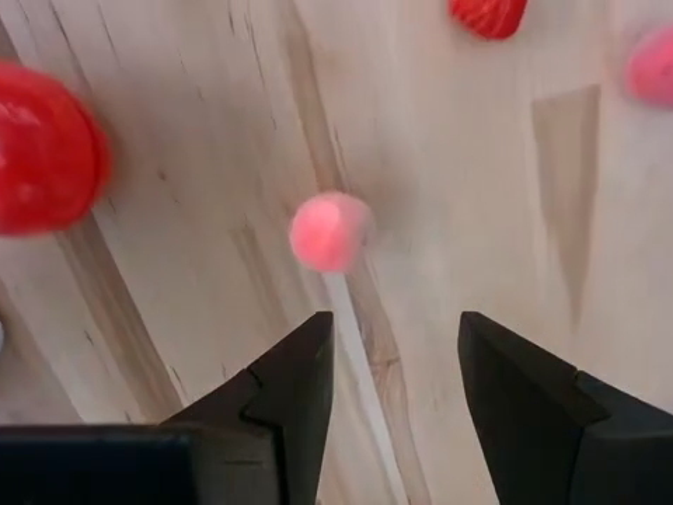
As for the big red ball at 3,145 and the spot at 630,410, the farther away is the big red ball at 3,145.
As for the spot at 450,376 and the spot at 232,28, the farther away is the spot at 450,376.
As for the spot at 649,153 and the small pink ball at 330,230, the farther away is the spot at 649,153.
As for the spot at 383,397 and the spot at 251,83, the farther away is the spot at 383,397.
